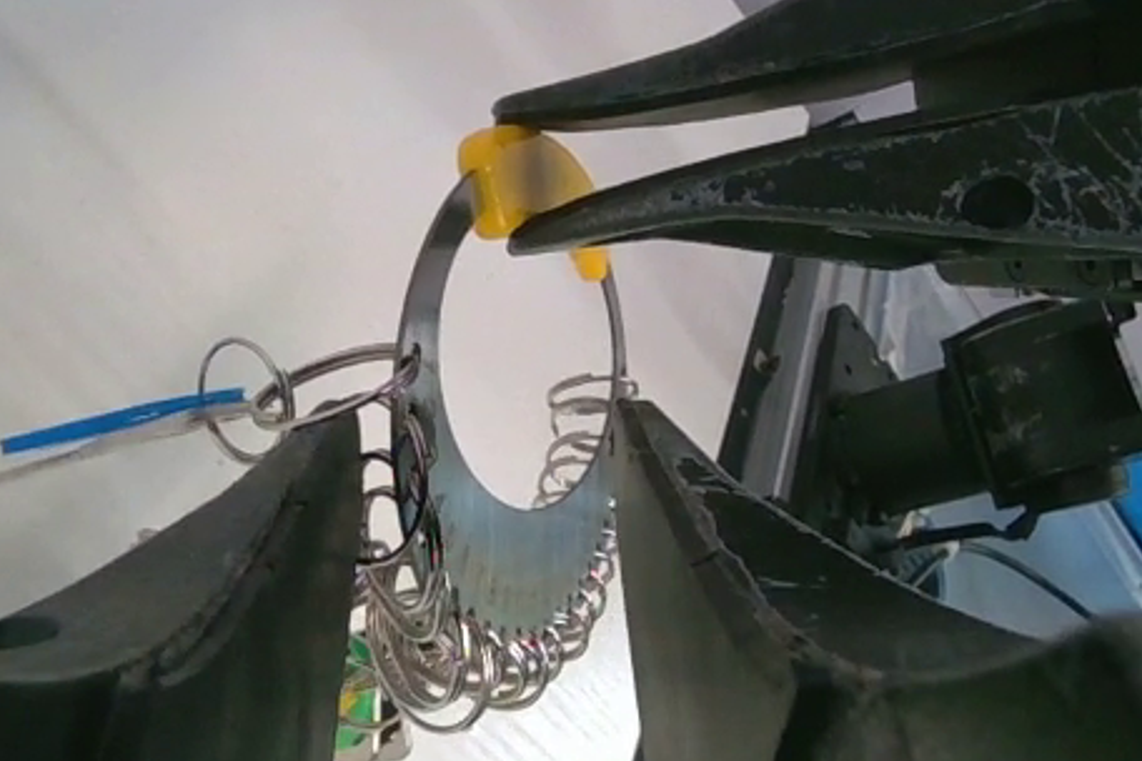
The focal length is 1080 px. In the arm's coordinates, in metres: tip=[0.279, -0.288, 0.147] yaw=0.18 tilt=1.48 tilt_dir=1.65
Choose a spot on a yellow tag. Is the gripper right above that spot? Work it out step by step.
Yellow tag: at (524, 173)
Spot straight below the gripper: (30, 617)
Offset right in the image ≈ 0.005 m
Offset up in the image ≈ 0.044 m
Image right, in the arm's axes = (cos(yaw), sin(yaw)) = (cos(0.18), sin(0.18)) = (0.984, 0.179)
Image up, in the arm's axes = (-sin(yaw), cos(yaw)) = (-0.179, 0.984)
Move = offset right × image right + offset up × image up = 0.005 × (0.984, 0.179) + 0.044 × (-0.179, 0.984) = (-0.003, 0.044) m
New position = tip + move = (0.279, -0.288) + (-0.003, 0.044) = (0.276, -0.244) m
Length of the move = √((-0.003)² + 0.044²) = 0.044 m
Lined up (within 0.02 m)? 0.044 ≥ 0.02, so no
